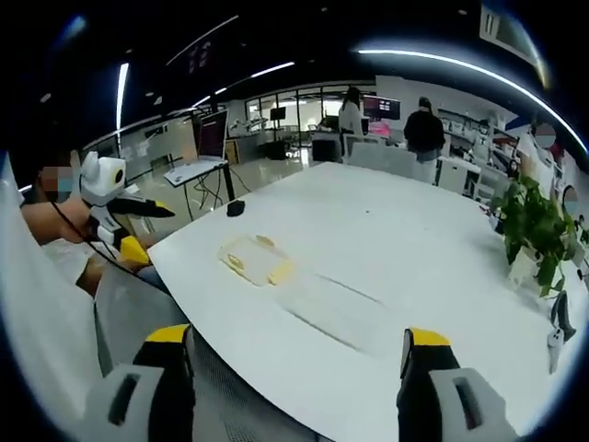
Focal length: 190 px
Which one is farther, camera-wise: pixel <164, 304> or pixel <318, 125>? pixel <318, 125>
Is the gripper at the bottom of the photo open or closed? It is open.
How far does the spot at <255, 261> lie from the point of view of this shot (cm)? approx. 45.2 cm
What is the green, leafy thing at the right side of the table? It is a potted plant.
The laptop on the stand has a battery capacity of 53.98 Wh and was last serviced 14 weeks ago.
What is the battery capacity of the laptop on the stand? The laptop's battery capacity is 53.98 Wh.
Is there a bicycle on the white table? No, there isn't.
